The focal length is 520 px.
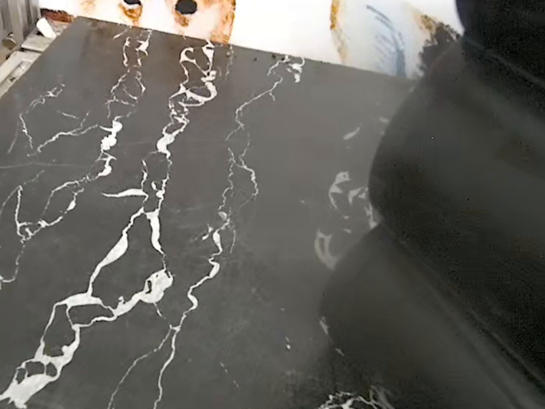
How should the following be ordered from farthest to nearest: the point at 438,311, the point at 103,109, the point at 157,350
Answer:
the point at 103,109 > the point at 157,350 > the point at 438,311

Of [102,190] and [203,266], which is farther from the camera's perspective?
[102,190]

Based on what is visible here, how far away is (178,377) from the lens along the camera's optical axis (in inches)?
7.66

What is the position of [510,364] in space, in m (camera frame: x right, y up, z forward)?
(0.061, -0.040, 0.145)

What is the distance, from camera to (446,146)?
14.4 cm

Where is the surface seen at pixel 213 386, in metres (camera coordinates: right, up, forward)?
(-0.024, -0.067, 0.195)

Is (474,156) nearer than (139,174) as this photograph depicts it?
Yes

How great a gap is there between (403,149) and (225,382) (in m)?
0.104

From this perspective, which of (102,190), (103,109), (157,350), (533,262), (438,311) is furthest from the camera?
(103,109)

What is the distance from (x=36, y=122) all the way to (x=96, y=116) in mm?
37

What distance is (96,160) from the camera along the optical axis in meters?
0.288

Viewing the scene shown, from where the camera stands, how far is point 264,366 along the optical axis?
0.678ft

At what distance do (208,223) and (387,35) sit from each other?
24.1 cm

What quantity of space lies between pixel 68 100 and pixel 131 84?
4.5 cm

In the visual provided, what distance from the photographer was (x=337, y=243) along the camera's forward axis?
0.893ft

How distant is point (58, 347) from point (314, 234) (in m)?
0.140

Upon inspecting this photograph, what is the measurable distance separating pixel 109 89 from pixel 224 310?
189 millimetres

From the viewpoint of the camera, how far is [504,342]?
0.476ft

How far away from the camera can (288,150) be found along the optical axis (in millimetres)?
328

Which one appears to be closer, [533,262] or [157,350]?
[533,262]

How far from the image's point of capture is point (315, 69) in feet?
1.347

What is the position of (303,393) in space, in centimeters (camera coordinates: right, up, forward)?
(1.1, -7.0, 20.1)

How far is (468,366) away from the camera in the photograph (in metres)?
0.152
